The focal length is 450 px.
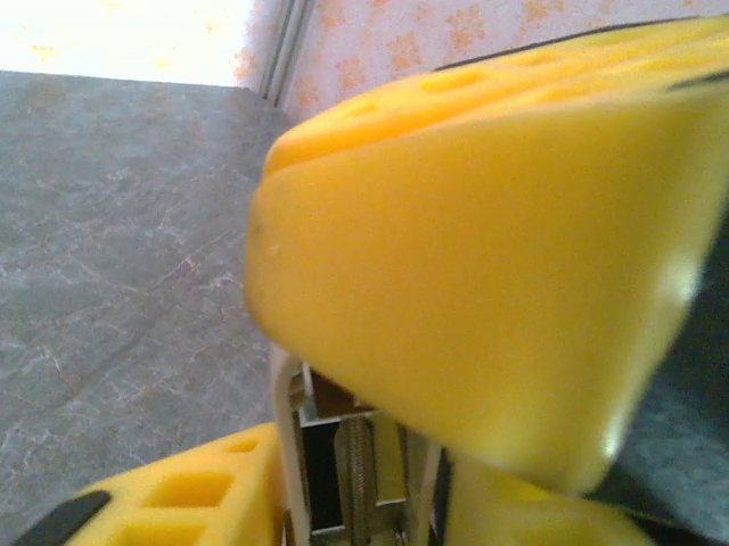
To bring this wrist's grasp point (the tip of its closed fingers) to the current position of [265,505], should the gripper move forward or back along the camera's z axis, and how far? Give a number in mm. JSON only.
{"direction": "back", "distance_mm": 25}

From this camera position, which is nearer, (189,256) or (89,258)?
(89,258)

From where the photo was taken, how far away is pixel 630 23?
1.538ft

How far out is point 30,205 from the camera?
1.082 feet

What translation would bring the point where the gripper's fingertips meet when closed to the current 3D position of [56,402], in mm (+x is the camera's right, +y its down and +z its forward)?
(-156, 31, 133)

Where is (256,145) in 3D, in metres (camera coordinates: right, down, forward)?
(-0.132, -0.167, 0.578)

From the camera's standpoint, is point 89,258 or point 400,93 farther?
point 89,258

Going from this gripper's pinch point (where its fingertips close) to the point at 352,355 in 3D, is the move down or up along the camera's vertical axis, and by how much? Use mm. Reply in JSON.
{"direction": "up", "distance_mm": 28}

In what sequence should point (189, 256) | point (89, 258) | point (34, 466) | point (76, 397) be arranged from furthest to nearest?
point (189, 256) → point (89, 258) → point (76, 397) → point (34, 466)

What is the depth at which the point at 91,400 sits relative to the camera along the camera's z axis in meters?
0.234

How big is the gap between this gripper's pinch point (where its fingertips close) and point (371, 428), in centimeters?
2.8

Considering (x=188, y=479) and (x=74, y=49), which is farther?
(x=74, y=49)

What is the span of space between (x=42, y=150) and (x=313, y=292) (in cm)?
45.5

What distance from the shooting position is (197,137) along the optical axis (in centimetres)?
52.8

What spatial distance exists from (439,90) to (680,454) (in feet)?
0.159

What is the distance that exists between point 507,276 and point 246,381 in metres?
0.272

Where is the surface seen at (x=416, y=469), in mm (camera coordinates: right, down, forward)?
(9, 30, 69)

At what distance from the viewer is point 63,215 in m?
0.335

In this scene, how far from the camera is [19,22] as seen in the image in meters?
0.463

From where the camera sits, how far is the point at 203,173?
46.5cm

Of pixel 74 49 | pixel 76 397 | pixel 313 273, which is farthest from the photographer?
pixel 74 49

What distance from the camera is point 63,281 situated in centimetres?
28.8

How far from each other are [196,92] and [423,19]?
33.2cm

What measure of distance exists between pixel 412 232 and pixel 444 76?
4.0 cm

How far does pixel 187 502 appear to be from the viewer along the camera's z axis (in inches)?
2.68

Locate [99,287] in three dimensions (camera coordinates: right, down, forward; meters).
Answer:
(-0.173, 0.009, 0.296)
